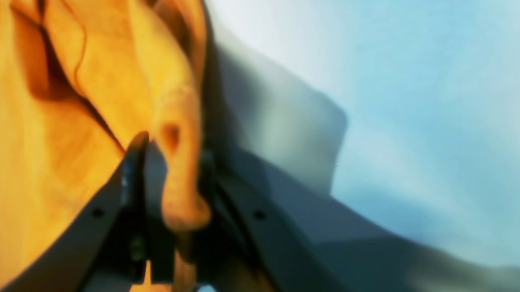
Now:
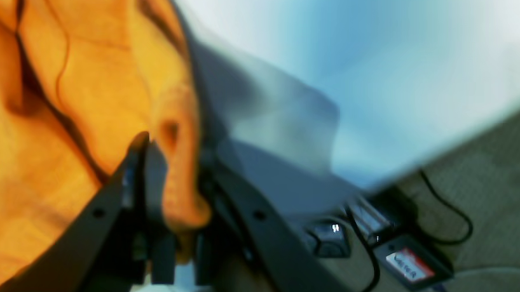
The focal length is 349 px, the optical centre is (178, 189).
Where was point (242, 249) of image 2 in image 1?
on the gripper
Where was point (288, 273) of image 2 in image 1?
on the gripper
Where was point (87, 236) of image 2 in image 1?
on the gripper
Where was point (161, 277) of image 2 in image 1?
on the gripper
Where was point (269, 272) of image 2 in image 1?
on the gripper
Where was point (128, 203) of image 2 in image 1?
on the gripper
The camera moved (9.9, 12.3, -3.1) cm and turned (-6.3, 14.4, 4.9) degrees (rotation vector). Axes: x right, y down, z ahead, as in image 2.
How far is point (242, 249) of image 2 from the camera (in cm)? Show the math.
Match in image 1: it moves with the camera, so can't triangulate
Depth by eye: about 7.9 cm
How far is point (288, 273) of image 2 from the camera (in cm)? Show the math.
Match in image 1: it moves with the camera, so can't triangulate
Depth by eye: about 6.5 cm
